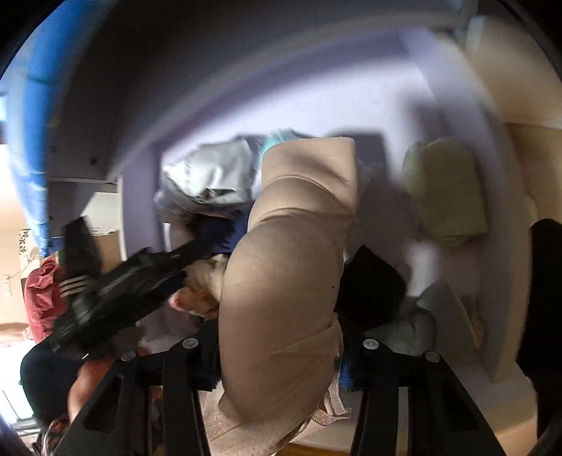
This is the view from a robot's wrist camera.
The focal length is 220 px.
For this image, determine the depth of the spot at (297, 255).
8.7 centimeters
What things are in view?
I can see a large peach-beige cloth roll, black gripper jaws, a white drawer holding several bundles of fabric, and part of a hand at the left.
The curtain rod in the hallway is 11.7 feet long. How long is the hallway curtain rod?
The hallway curtain rod is 11.7 feet long.
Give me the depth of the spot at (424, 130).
14.9 centimeters
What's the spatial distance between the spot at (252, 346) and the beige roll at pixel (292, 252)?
3.9 centimeters
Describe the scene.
A black gripper is at a large rolled, peach-beige cloth in front of an open white drawer. Inside the drawer are several bundles of fabric in grey, black, dark blue and pale green. At the left, part of a hand and a blurry black object are visible.
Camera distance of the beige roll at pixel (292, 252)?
8.7 centimeters
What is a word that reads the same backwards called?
A word that reads the same backwards is called a palindrome.
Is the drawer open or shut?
The drawer is open.
